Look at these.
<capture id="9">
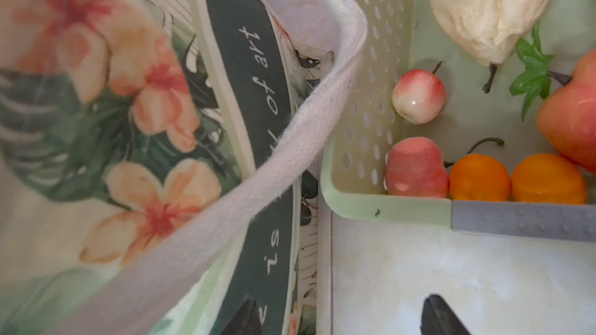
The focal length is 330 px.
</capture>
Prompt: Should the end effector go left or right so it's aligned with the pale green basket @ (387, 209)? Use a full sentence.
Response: Relative to the gripper, the pale green basket @ (387, 209) is on the right.

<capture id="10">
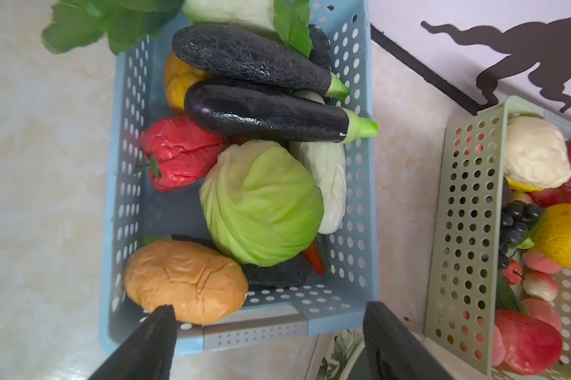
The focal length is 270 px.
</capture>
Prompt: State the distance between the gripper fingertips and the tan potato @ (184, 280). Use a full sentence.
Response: From the fingertips, the distance to the tan potato @ (184, 280) comes to 10.3 cm.

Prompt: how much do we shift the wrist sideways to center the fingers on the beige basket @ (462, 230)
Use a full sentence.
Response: In the left-right direction, the beige basket @ (462, 230) is displaced from the claw by 23.3 cm right.

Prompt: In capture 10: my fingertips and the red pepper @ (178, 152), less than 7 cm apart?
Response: no

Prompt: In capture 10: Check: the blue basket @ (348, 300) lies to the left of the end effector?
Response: no

